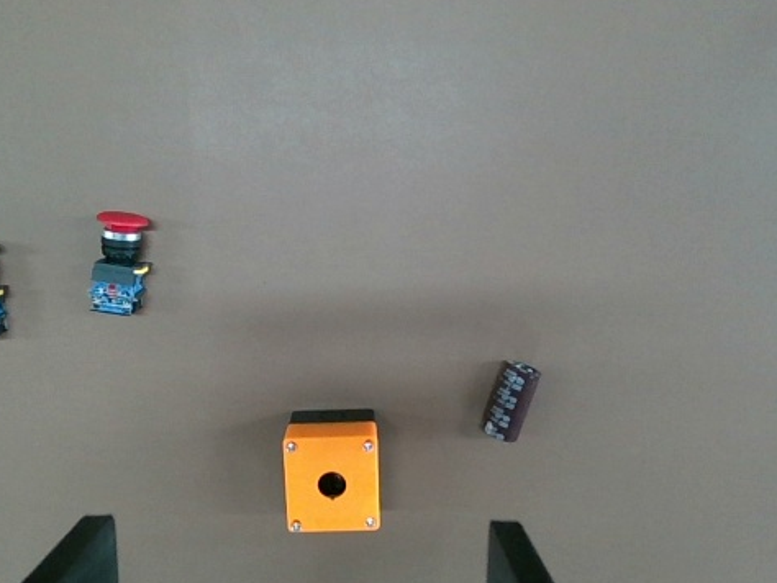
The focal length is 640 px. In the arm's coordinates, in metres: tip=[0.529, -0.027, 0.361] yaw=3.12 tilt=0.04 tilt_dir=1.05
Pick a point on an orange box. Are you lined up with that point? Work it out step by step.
Orange box: pixel (330, 442)
Spot straight below the gripper: (340, 311)
Offset right in the image ≈ -0.008 m
Offset up in the image ≈ -0.092 m
Image right, in the arm's axes = (cos(yaw), sin(yaw)) = (cos(3.12), sin(3.12)) = (-1.000, 0.022)
Image up, in the arm's axes = (-sin(yaw), cos(yaw)) = (-0.022, -1.000)
Move = offset right × image right + offset up × image up = -0.008 × (-1.000, 0.022) + (-0.092) × (-0.022, -1.000) = (0.010, 0.092) m
Target = tip + move = (0.529, -0.027) + (0.010, 0.092) = (0.539, 0.065) m
Length of the move = √(0.010² + 0.092²) = 0.093 m
Lined up (within 0.02 m)? 0.093 ≥ 0.02, so no
